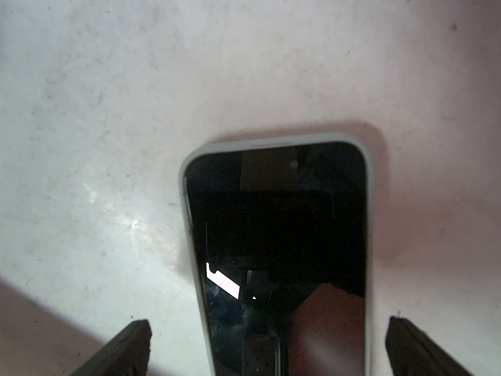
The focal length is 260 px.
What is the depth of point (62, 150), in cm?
10.2
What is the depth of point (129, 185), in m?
0.11
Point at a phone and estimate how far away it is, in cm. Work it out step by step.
Location: (275, 199)
Endpoints: (194, 279), (367, 277)
Size in pixels = sqrt((367 - 194)^2 + (279 - 277)^2) = 173 px
Actual size ≈ 7.6 cm
Depth = focal length * actual size / size in pixels = 260 * 7.6 / 173 = 11.4 cm
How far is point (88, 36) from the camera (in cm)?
9.2
